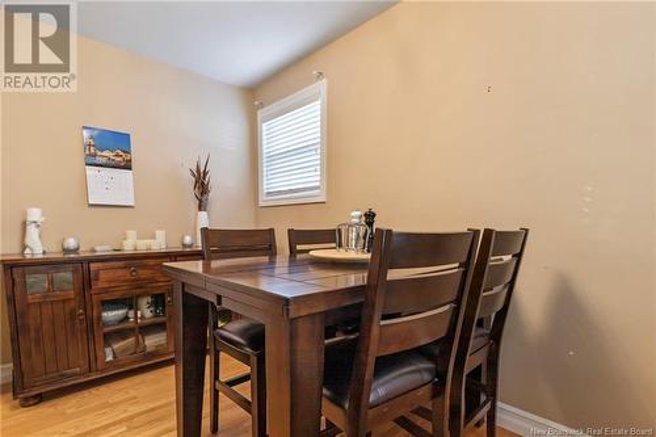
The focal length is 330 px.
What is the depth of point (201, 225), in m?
2.875
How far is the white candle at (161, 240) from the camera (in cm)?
261.7
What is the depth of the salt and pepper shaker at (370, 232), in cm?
164.1
